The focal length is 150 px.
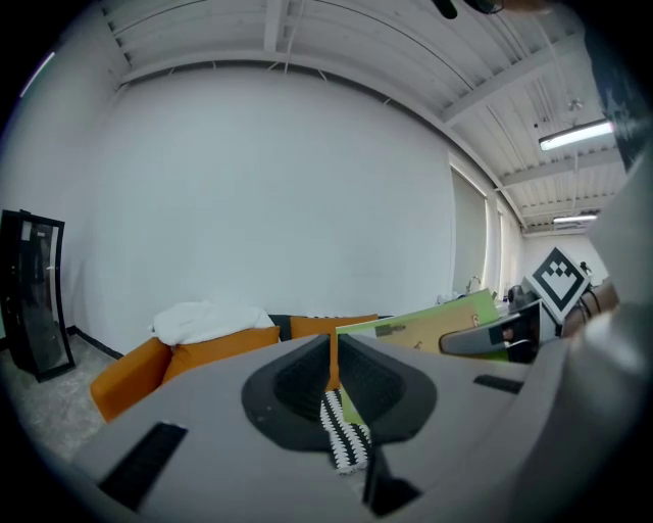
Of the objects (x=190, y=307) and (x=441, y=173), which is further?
(x=441, y=173)

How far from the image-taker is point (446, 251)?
124.7 cm

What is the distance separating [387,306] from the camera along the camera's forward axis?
1051 millimetres

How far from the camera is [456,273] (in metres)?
1.35

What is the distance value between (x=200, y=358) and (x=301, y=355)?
0.70m

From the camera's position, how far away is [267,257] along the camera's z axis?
0.82 metres

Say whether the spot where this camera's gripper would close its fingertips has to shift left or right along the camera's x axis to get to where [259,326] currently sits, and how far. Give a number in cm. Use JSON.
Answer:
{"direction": "left", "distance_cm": 34.6}

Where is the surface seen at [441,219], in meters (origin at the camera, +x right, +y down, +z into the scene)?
(1.059, -0.389, 1.220)

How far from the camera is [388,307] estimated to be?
1054mm

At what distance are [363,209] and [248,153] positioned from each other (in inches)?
32.39

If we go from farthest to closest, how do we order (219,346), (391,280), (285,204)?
(391,280) → (285,204) → (219,346)

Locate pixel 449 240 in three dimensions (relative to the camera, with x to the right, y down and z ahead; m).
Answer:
(1.183, -0.196, 1.262)

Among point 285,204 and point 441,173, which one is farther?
point 441,173

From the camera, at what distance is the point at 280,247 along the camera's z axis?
84.3cm

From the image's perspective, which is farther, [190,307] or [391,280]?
[391,280]

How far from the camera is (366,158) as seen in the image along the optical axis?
994 millimetres

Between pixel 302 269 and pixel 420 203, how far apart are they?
110.3 centimetres

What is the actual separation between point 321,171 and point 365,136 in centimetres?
52.6

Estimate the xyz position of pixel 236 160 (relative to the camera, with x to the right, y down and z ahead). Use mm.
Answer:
(-552, -605, 755)

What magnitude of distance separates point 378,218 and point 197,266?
1.16 meters

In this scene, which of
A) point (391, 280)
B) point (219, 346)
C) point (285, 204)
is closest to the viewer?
point (219, 346)

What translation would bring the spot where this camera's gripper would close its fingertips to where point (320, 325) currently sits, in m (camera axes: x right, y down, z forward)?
(-0.043, 0.289, 0.669)

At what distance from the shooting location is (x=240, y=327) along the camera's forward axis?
62.8 cm

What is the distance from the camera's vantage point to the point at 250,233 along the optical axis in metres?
0.80

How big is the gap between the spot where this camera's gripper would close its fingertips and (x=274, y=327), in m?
0.74

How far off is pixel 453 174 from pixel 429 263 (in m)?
1.28

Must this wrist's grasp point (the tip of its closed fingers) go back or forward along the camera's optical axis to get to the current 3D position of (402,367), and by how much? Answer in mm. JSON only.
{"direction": "back", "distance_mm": 51}
